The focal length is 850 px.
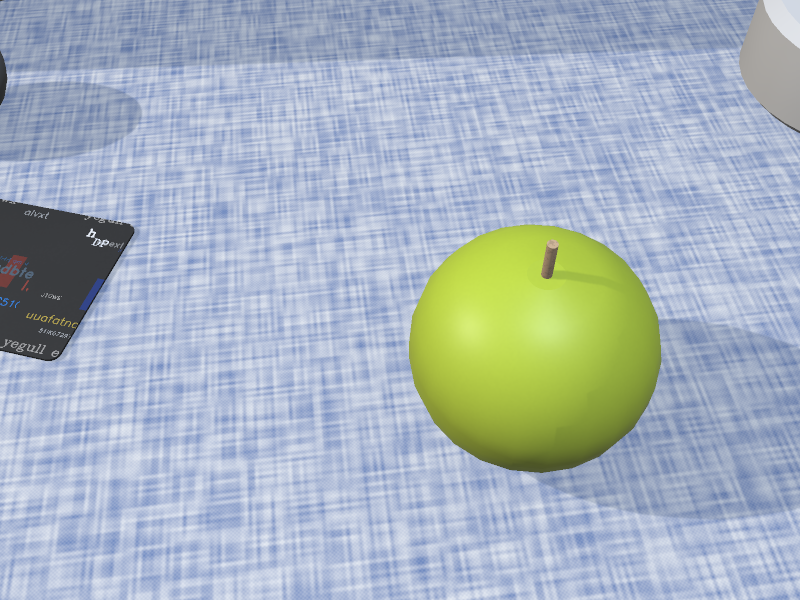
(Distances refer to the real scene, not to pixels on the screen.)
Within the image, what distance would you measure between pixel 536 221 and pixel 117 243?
0.437ft

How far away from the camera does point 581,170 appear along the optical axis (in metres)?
0.29

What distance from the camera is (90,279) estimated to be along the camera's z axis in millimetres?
259

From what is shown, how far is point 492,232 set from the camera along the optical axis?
0.21m

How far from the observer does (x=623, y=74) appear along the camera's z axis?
31.9 cm

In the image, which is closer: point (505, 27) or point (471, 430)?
point (471, 430)

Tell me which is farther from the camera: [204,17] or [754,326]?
[204,17]

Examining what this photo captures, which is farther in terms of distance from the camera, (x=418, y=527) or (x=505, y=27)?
(x=505, y=27)

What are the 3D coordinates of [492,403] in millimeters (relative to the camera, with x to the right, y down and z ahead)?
(20, 22, 184)

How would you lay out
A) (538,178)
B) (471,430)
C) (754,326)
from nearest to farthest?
(471,430), (754,326), (538,178)

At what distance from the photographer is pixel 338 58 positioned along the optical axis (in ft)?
1.07

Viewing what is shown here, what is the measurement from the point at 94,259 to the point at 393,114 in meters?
0.12

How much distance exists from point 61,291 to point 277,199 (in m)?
0.07

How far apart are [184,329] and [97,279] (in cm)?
3.4

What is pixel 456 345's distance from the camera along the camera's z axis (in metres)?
0.19

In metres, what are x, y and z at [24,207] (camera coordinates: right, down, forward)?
(-0.123, -0.030, 0.278)

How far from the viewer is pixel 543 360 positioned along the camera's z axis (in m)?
0.18

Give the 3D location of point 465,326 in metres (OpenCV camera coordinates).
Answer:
(0.014, 0.006, 0.187)

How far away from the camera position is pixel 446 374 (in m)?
0.19

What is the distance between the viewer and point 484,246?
19.8 centimetres

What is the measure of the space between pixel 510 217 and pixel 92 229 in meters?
0.13

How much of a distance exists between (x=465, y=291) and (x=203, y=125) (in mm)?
154

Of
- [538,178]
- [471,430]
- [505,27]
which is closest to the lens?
[471,430]
